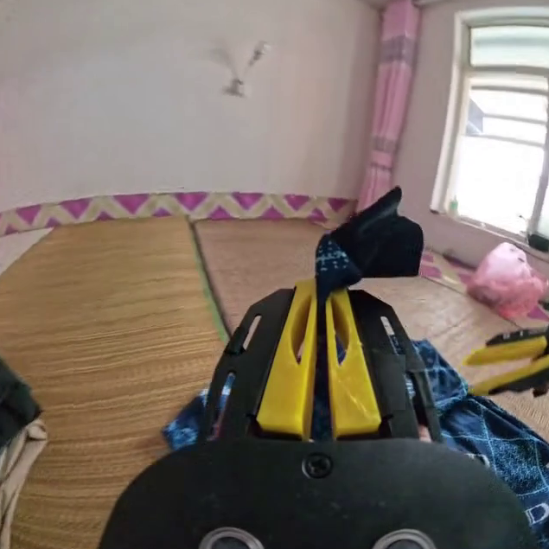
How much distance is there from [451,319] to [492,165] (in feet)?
4.098

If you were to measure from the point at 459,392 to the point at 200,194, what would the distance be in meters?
1.660

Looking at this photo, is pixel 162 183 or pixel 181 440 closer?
pixel 181 440

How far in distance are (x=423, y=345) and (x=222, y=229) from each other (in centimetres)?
117.0

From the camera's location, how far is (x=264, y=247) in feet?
3.720

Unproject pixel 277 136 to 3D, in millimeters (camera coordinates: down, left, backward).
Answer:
(-961, 10, -1564)

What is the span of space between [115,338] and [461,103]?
214.6 centimetres

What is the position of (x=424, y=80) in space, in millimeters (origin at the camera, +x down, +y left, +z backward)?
(-1443, -1003, -1208)

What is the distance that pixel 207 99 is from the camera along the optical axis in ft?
4.336

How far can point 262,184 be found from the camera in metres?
1.677

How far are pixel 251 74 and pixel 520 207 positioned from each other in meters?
1.916

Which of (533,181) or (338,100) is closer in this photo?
(533,181)

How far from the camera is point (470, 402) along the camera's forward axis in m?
0.332

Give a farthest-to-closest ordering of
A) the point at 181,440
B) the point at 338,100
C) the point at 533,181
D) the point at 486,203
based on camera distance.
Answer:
the point at 338,100, the point at 486,203, the point at 533,181, the point at 181,440

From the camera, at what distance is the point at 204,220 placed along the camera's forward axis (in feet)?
5.011

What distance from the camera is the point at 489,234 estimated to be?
1.049 meters

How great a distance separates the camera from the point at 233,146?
1.508m

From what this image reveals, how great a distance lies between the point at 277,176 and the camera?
5.534 ft

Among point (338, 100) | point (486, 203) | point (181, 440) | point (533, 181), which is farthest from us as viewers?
point (338, 100)

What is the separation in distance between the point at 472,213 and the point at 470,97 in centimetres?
86.9

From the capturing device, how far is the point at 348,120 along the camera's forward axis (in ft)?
5.388

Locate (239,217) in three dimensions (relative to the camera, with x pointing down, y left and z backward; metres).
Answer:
(-0.391, 0.252, -1.677)
